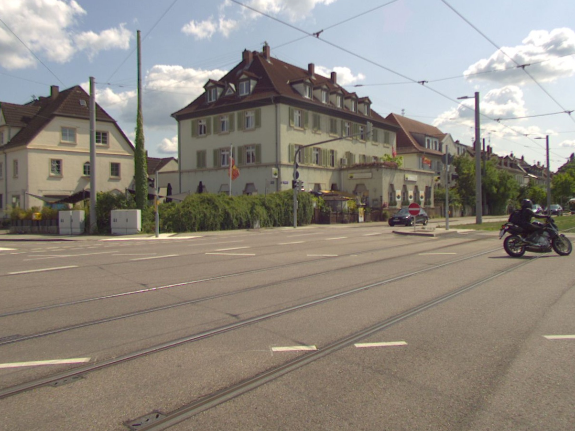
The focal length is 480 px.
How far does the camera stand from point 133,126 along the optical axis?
1160 inches

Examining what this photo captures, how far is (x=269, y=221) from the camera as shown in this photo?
32.1 metres

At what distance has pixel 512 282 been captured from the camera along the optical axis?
8.17m

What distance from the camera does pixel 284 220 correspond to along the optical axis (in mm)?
33205

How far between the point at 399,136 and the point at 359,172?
21234 mm

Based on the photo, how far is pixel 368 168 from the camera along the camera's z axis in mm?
44517

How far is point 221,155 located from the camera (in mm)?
43545

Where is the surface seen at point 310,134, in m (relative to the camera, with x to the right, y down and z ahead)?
(2.10, -7.08, 42.56)

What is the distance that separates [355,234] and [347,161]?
2782 cm

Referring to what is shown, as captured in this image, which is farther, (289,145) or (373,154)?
(373,154)

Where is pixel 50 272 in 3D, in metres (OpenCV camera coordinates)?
(-4.89, 1.14, 9.76)

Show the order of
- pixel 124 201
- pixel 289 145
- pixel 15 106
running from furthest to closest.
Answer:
pixel 15 106, pixel 289 145, pixel 124 201

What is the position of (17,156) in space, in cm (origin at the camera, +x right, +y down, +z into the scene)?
(-2444, -525, 4237)

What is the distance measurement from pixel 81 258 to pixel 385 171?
3556 centimetres

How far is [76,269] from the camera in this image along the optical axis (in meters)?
10.2

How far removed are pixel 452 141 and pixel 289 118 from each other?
41.0 m

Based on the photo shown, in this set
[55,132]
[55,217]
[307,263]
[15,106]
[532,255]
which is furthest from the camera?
[15,106]

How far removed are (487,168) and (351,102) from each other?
3050 centimetres

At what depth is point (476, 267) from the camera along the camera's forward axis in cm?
1008

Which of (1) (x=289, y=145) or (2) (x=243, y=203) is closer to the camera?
(2) (x=243, y=203)

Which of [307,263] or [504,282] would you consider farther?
[307,263]

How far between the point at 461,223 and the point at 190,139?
27617 mm

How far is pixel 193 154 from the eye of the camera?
4544 cm
